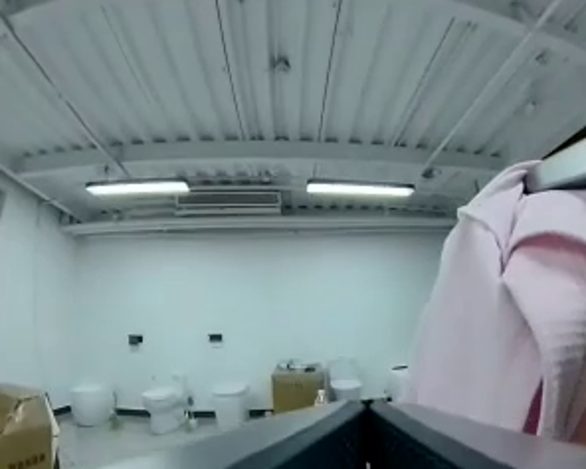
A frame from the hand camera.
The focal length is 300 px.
Distance from camera to the surface at (x=191, y=230): does it exceed 570cm? no
Has the surface at (x=422, y=22) got more than 90cm of space between it and the camera? yes
the depth at the surface at (x=387, y=303)? In cm, please. Just the number. 393
The surface at (x=202, y=376) is how far from the camera? In cm, please. Just the number. 368
Estimate the camera's range to the surface at (x=258, y=175). In cm, please. Just the number. 353
